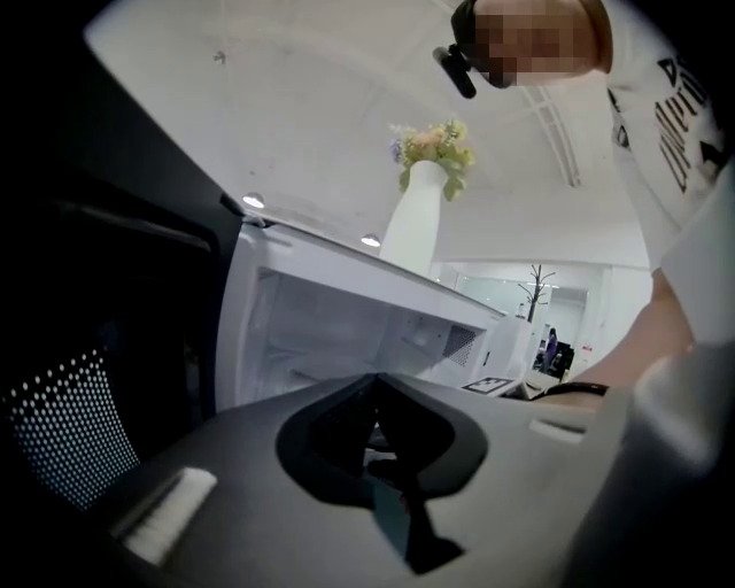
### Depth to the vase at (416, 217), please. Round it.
about 28 centimetres

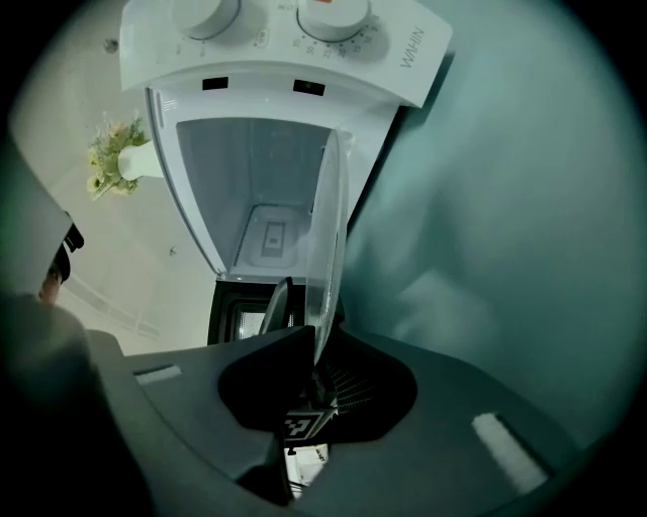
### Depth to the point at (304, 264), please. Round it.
about 35 centimetres

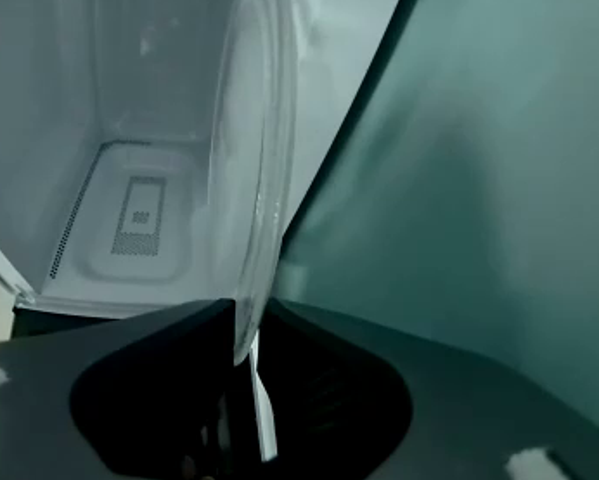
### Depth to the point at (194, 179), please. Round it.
about 34 centimetres

